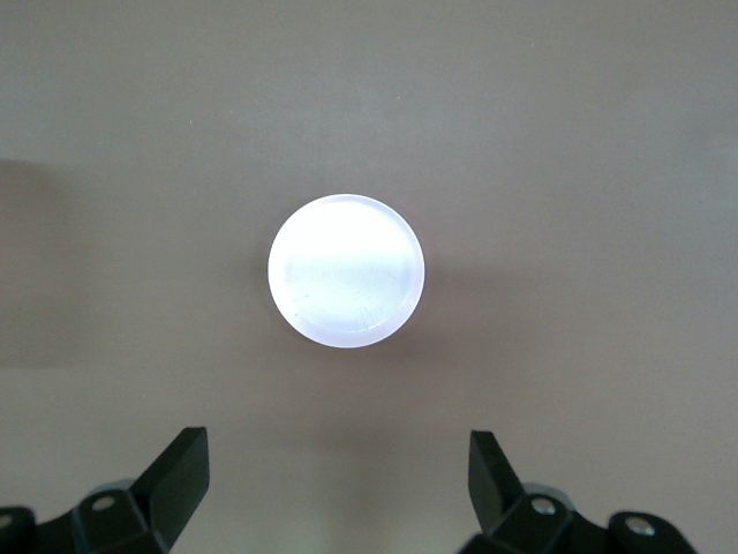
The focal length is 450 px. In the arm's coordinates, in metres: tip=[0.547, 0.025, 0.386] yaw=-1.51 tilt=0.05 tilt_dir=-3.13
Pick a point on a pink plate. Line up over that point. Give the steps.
Pink plate: at (346, 285)
Spot straight below the gripper: (360, 274)
Gap right in the image ≈ -0.018 m
Gap up in the image ≈ -0.013 m
Image right, in the arm's axes = (cos(yaw), sin(yaw)) = (cos(-1.51), sin(-1.51)) = (0.061, -0.998)
Image up, in the arm's axes = (-sin(yaw), cos(yaw)) = (0.998, 0.061)
Move = gap right · image right + gap up · image up = -0.018 · (0.061, -0.998) + (-0.013) · (0.998, 0.061) = (-0.014, 0.017) m
Target = tip + move = (0.547, 0.025) + (-0.014, 0.017) = (0.533, 0.042) m
Distance to move = √((-0.014)² + 0.017²) = 0.022 m
Already lined up (within 0.02 m)? 0.022 ≥ 0.02, so no
